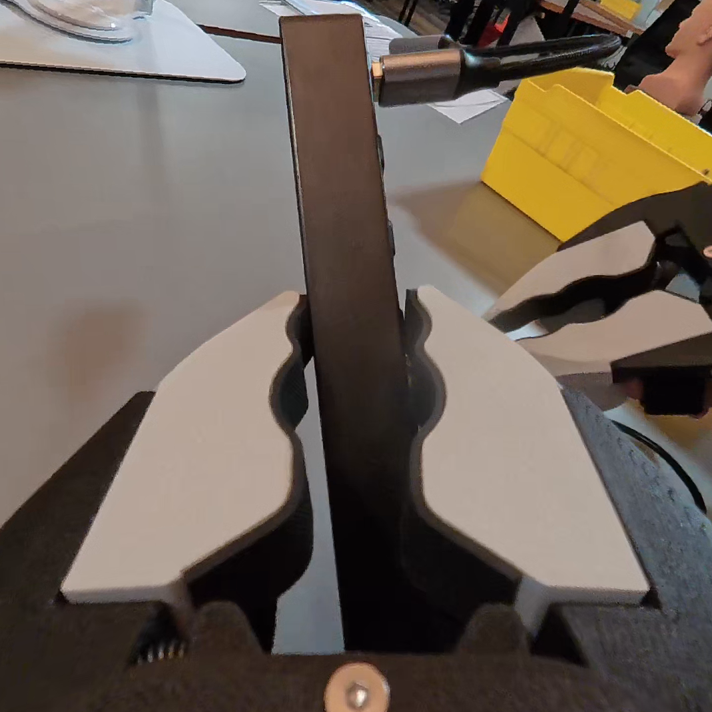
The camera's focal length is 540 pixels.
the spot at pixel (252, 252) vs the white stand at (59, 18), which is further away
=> white stand at (59, 18)
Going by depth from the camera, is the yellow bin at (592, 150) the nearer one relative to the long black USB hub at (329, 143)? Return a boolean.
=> false
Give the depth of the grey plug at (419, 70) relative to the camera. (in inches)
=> 5.3
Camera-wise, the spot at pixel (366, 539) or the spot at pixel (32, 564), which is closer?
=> spot at pixel (32, 564)
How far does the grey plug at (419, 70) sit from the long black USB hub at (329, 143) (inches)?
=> 1.4
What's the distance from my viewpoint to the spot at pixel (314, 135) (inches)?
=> 4.9
